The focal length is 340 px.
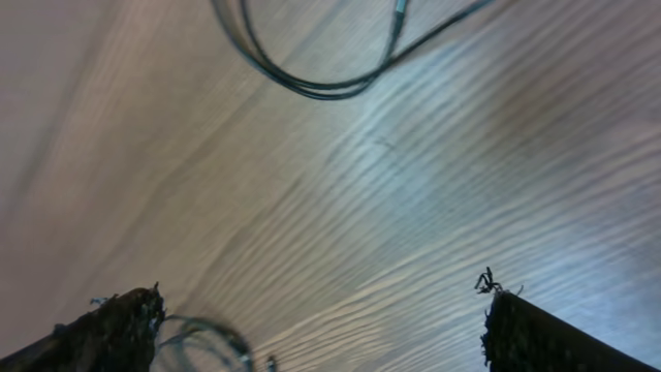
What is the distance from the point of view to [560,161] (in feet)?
0.790

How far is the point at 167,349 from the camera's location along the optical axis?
1.508ft

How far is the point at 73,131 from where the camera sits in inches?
16.10

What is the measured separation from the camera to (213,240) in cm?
37.6

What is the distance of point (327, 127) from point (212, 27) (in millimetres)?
143

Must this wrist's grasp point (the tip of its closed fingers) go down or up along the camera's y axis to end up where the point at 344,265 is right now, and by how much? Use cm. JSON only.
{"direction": "down", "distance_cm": 4.3}

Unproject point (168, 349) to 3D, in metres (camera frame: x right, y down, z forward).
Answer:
(-0.219, 0.228, 0.459)

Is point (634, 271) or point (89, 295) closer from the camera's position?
point (634, 271)

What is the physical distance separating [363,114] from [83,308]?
52.4 cm

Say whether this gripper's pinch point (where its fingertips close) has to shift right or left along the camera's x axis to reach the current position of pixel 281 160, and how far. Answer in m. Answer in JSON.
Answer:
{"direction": "left", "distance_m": 0.044}

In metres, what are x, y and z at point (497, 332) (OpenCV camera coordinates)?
(0.047, 0.041, 0.092)

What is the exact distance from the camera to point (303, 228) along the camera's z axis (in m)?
0.331

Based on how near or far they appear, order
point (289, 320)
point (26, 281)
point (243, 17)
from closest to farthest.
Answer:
1. point (243, 17)
2. point (289, 320)
3. point (26, 281)

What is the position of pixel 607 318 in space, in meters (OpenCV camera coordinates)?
(0.218, 0.104, 0.258)

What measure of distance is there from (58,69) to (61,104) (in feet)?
0.137

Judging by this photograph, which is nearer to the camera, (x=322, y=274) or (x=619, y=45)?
(x=619, y=45)

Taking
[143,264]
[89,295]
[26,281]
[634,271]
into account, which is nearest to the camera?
[634,271]

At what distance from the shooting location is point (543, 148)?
24.2 centimetres

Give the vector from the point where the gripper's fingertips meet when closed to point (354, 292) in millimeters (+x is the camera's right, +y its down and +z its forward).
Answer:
(27, 72, 236)

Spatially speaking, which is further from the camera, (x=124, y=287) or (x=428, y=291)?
(x=124, y=287)

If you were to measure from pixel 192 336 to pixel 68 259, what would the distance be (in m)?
0.227

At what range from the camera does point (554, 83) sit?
9.04 inches

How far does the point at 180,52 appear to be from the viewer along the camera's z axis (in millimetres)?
326

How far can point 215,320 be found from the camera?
411 mm

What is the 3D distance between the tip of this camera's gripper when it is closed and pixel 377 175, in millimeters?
205

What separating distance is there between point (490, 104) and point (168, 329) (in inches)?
18.27

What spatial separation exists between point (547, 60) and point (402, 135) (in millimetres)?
111
